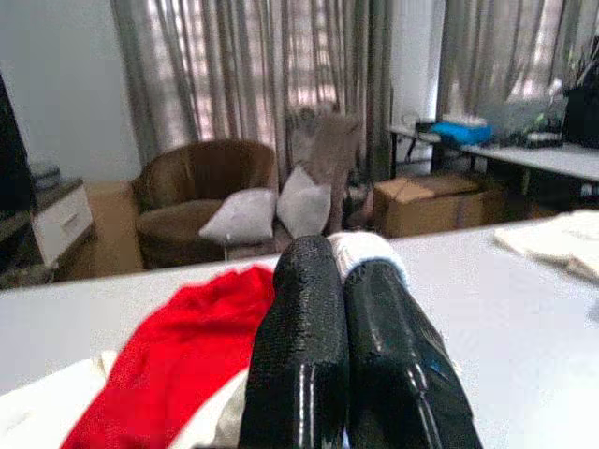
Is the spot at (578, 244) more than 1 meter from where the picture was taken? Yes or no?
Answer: no
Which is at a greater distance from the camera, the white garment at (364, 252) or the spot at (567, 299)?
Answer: the spot at (567, 299)
